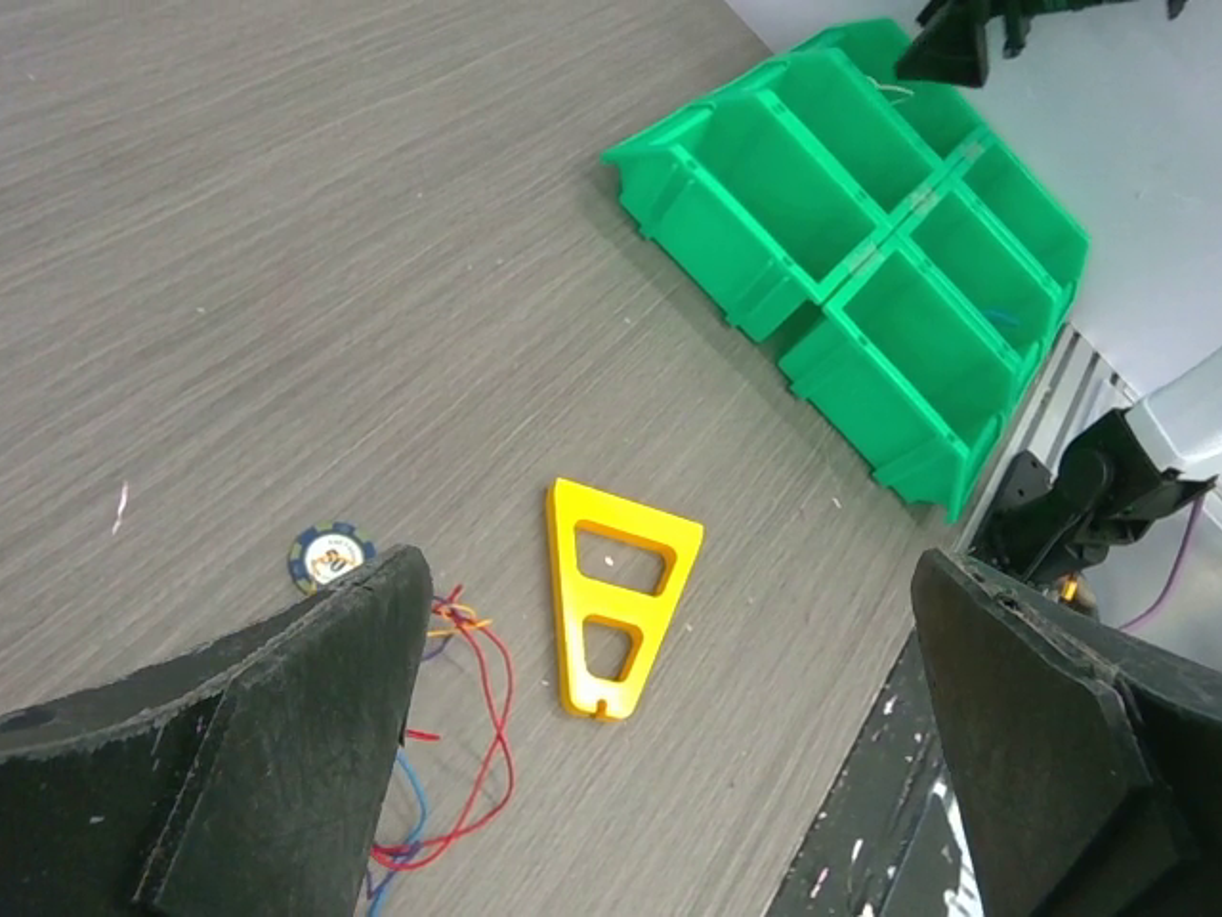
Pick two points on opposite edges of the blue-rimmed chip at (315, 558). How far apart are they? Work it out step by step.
Physical size ≈ 3.7 cm
Edge pixels: (291, 573), (359, 532)
Size in the image = sqrt((359 - 291)^2 + (573 - 532)^2) = 79 px
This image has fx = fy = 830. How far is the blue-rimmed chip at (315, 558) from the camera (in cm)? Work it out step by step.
Distance = focal length * physical size / size in the image = 830 * 3.7 / 79 = 38.9 cm
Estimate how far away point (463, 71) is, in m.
0.582
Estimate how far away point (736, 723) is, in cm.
48.2
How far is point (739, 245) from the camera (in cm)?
55.9
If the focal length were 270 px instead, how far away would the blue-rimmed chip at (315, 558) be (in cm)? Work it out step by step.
Distance = focal length * physical size / size in the image = 270 * 3.7 / 79 = 12.6 cm
